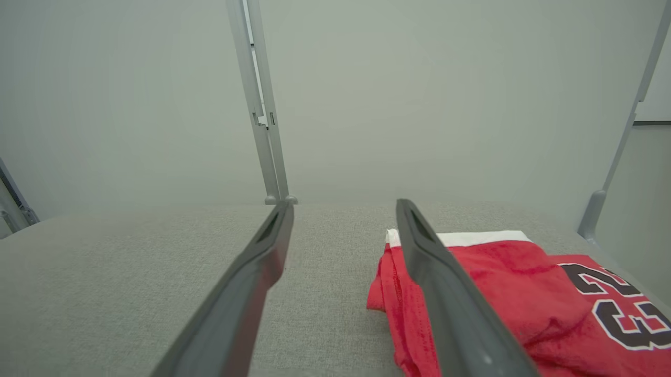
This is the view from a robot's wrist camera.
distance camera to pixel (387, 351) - 22.8 cm
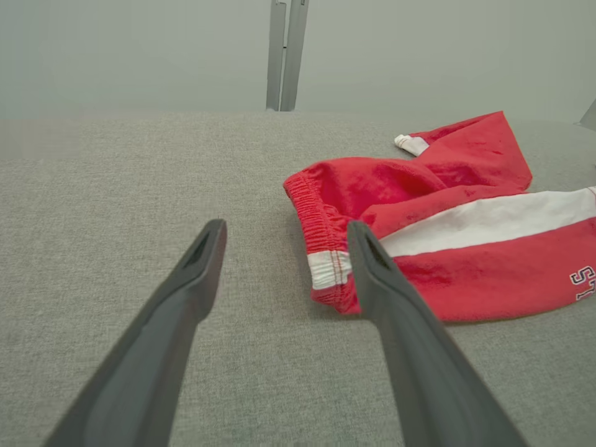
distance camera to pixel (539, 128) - 53.0 cm
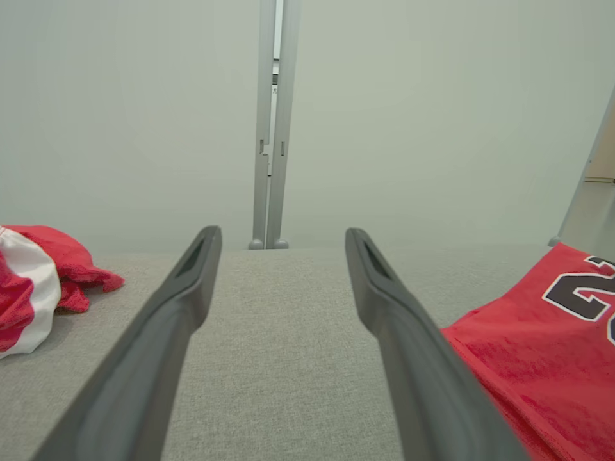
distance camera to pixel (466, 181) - 92.6 cm
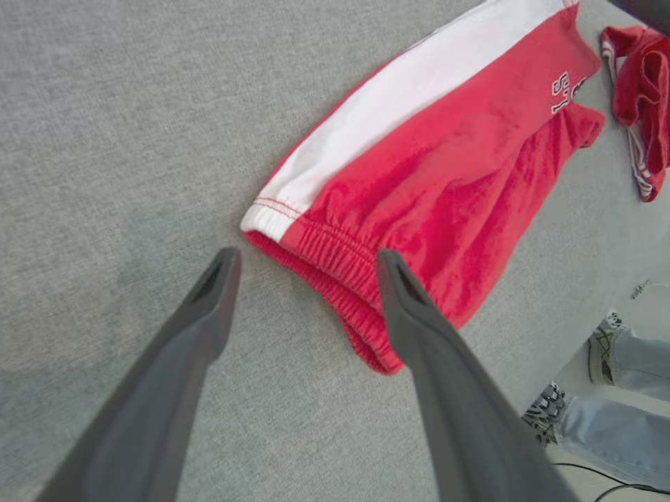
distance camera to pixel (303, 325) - 17.4 cm
